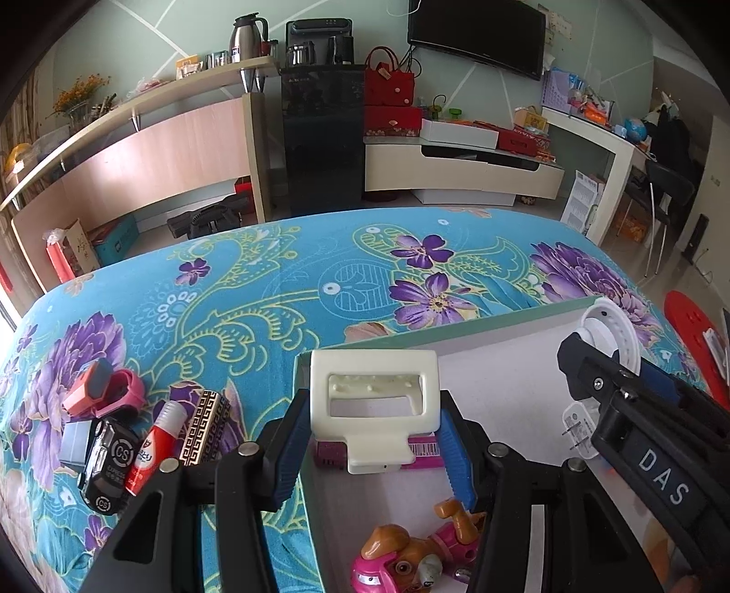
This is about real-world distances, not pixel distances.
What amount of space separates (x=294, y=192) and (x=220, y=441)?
3.716 ft

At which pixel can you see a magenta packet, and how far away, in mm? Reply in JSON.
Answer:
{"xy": [424, 451], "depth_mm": 140}

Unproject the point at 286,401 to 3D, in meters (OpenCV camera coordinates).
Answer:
(-0.055, 0.053, 0.174)

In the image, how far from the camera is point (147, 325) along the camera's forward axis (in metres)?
0.205

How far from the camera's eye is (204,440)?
13.5 cm

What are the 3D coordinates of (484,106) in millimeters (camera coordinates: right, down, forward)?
(702, -1322, 1237)

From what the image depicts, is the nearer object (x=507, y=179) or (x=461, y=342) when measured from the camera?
(x=461, y=342)

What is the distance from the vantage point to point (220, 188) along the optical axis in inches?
47.04

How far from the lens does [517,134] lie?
1.177m

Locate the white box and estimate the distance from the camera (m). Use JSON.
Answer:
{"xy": [497, 356], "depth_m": 0.198}

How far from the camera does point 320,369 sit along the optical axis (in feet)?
0.337

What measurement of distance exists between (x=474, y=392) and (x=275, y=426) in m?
0.138

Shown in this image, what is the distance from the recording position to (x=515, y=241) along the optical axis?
1.014ft

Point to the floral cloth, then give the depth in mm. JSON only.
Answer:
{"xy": [273, 283], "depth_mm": 244}

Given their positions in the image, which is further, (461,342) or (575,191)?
(575,191)

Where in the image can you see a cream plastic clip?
[374, 401]

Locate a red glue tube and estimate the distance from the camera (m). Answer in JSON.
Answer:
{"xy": [153, 451], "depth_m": 0.122}

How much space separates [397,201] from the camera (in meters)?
1.346

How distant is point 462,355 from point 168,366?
0.761ft

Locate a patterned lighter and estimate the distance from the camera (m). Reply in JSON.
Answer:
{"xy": [203, 426], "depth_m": 0.140}

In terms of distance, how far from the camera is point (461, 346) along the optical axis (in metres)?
0.197

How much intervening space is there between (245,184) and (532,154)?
1630mm

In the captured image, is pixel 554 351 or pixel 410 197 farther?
pixel 410 197
